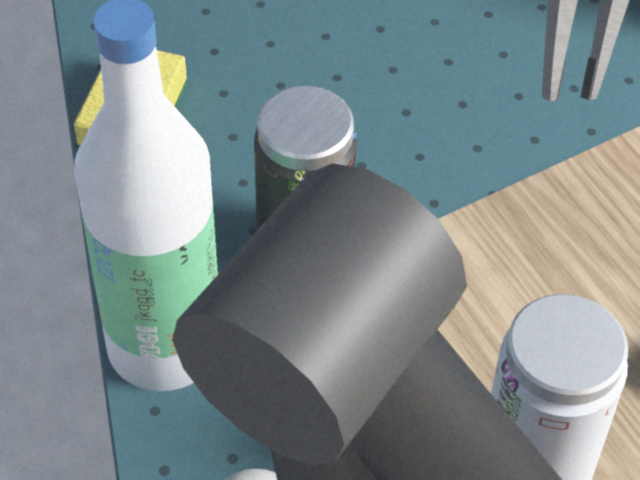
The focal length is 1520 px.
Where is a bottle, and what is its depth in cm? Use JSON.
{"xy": [143, 203], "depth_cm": 82.8}
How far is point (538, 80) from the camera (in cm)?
114.7
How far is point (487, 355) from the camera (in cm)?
100.0
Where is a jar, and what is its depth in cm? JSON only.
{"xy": [563, 379], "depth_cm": 81.5}
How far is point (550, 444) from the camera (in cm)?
85.1
